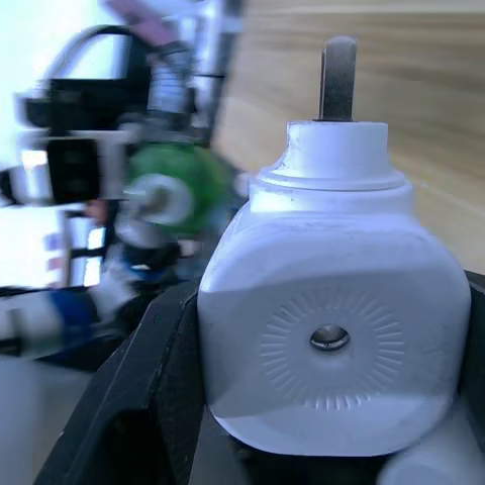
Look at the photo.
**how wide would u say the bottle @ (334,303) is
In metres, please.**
The bottle @ (334,303): about 0.045 m.

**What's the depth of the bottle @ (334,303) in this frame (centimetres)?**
7.7 cm or so.

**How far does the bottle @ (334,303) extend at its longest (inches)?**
Around 3.6 in long.

